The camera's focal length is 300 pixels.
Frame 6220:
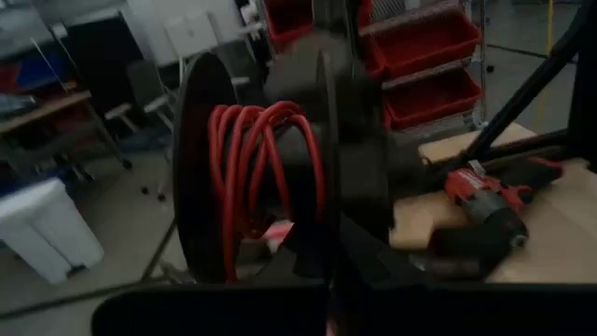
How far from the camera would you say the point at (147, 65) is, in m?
Approximately 2.69 m.
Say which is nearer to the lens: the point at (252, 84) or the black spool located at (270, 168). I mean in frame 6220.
The black spool located at (270, 168).
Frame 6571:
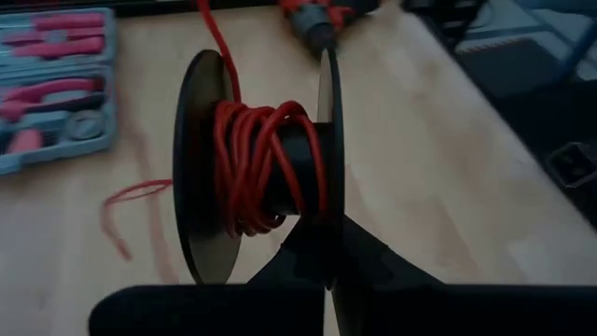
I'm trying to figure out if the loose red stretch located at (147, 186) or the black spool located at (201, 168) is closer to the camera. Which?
It looks like the black spool is nearer.
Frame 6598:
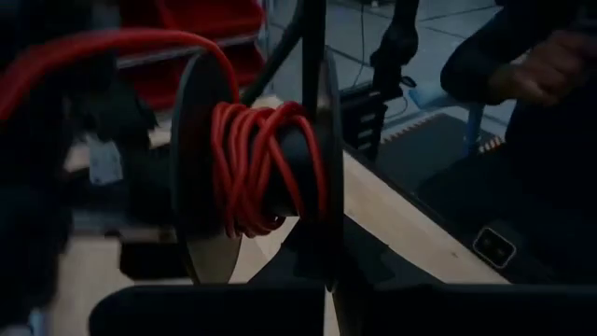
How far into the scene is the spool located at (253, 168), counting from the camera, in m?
The camera is 0.10 m from the spool located at (253, 168).
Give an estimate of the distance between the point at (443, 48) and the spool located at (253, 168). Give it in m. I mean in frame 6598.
That's roughly 3.92 m.
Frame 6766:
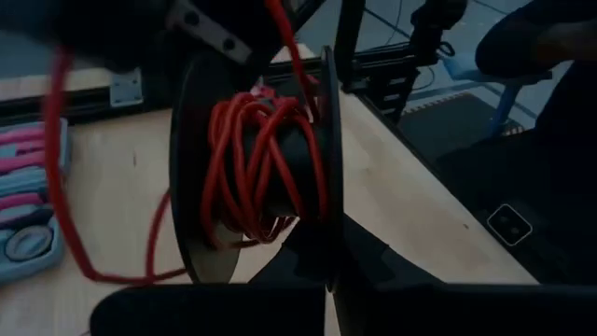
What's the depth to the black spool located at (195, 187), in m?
It's roughly 0.10 m from the lens.
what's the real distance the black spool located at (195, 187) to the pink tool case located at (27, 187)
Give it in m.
0.41 m or so.
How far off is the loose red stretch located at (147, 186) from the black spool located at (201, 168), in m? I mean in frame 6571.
Looks like 0.26 m.
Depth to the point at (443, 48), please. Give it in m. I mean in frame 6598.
3.39 m from the camera.
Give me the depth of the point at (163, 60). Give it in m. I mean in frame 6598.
That's 1.75 m.
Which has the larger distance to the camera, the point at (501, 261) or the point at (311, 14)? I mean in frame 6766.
The point at (311, 14) is farther.
